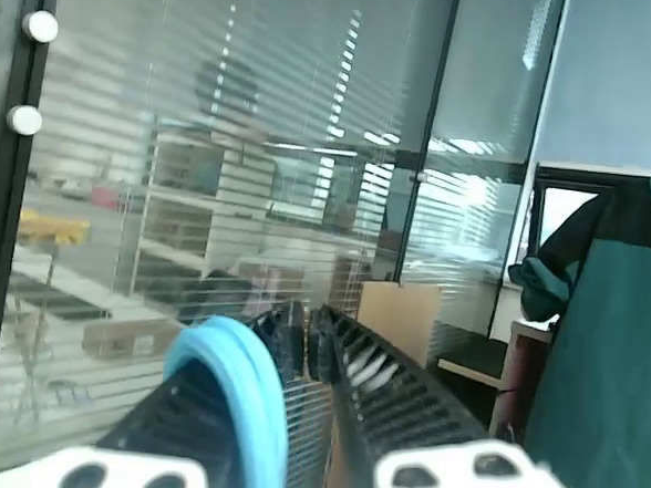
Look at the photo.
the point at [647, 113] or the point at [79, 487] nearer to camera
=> The point at [79, 487]
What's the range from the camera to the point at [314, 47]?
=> About 1055 millimetres
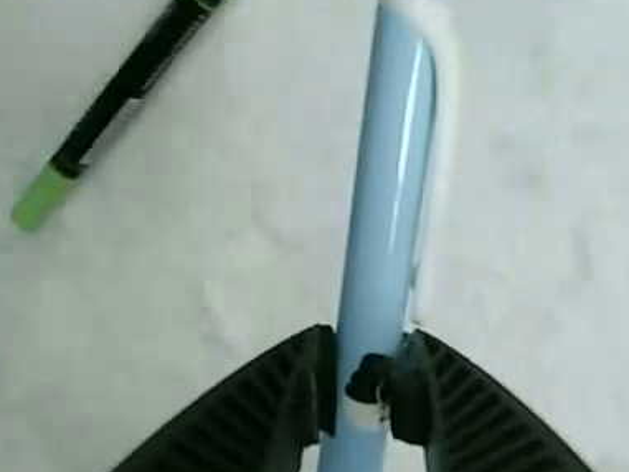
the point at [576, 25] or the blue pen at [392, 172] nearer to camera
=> The blue pen at [392, 172]
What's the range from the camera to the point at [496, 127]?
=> About 228 millimetres
